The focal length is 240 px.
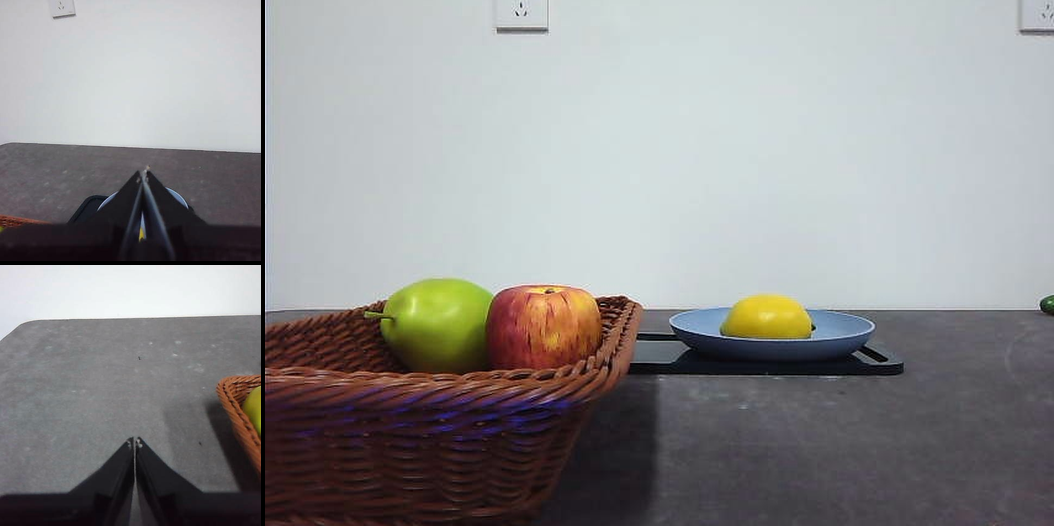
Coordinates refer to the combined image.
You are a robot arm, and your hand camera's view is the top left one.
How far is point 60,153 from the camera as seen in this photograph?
90.3 cm

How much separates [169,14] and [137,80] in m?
0.221

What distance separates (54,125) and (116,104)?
0.282 m

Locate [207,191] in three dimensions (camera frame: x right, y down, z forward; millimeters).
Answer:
(191, 151, 603)

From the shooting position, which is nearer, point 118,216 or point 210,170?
point 118,216

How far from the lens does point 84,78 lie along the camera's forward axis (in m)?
0.872

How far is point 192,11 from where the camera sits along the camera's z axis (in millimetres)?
687

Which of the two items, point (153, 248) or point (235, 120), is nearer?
point (153, 248)

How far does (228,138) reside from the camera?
2.553 ft

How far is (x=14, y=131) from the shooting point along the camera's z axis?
3.465ft

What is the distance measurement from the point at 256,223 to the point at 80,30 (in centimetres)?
74.3

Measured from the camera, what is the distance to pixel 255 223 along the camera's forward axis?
1.602ft

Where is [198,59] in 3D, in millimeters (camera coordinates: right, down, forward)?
(203, -213, 727)

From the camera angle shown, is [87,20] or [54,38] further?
[54,38]

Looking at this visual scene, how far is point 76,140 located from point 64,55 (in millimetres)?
318

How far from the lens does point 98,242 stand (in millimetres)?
54

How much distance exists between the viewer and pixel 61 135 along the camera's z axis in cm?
98.9
